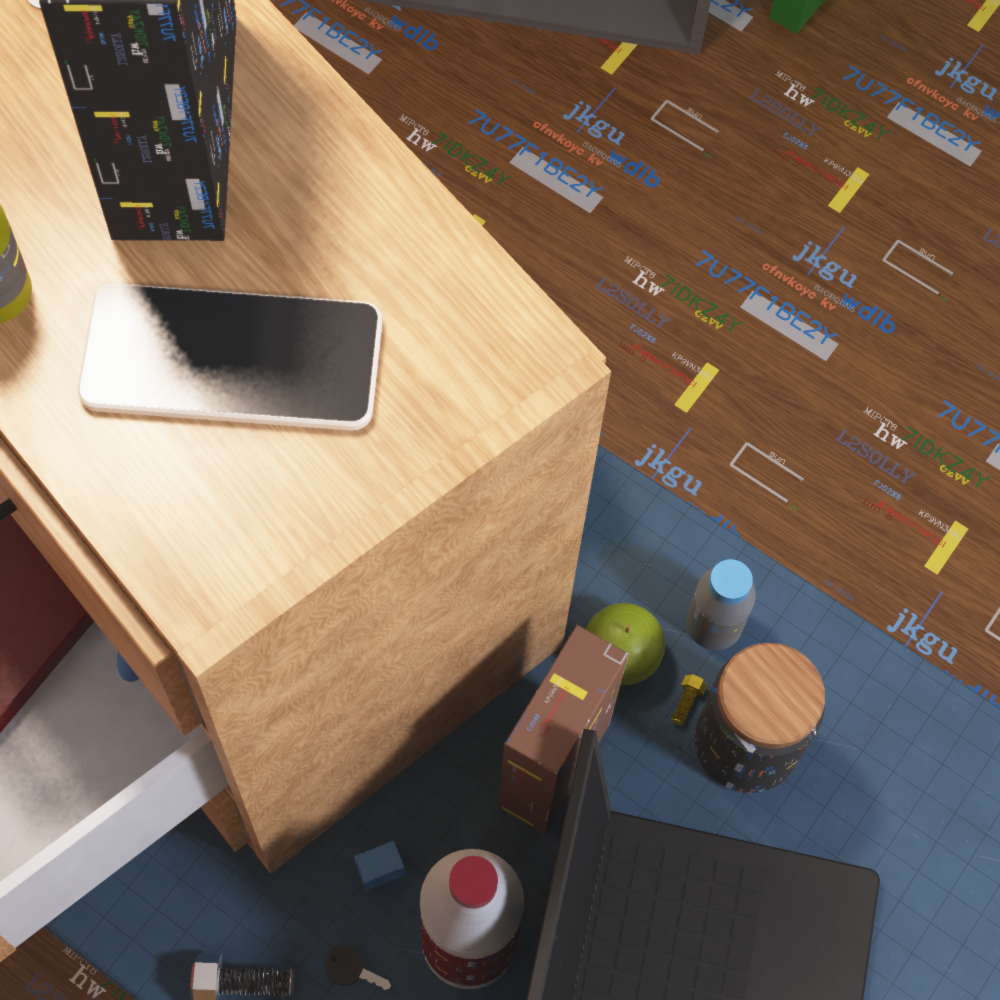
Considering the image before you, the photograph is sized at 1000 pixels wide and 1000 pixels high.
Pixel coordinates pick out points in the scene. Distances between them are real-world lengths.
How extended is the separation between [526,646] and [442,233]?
0.401m

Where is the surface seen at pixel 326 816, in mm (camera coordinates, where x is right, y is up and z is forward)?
(-123, -224, 1344)

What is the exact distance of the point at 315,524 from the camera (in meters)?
0.984

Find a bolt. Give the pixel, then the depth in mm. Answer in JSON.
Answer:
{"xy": [688, 697], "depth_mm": 1411}

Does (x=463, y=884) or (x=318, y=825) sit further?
(x=318, y=825)

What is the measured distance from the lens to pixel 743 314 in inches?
98.99

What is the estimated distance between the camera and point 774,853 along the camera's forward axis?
136.5 cm

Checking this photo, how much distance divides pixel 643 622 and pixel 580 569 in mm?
92

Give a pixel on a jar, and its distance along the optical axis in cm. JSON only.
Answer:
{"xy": [759, 717], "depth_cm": 128.9}

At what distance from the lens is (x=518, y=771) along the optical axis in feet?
4.173

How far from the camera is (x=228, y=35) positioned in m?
1.068

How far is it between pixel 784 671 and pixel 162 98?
1.993 feet

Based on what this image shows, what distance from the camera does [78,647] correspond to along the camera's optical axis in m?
1.253

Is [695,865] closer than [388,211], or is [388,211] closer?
[388,211]

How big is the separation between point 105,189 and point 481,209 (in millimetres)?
1594

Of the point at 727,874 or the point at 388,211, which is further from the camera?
the point at 727,874

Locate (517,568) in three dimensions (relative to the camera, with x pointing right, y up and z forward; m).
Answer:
(0.011, -0.043, 1.193)

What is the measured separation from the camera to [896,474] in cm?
242.7

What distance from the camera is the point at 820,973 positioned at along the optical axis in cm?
133.2
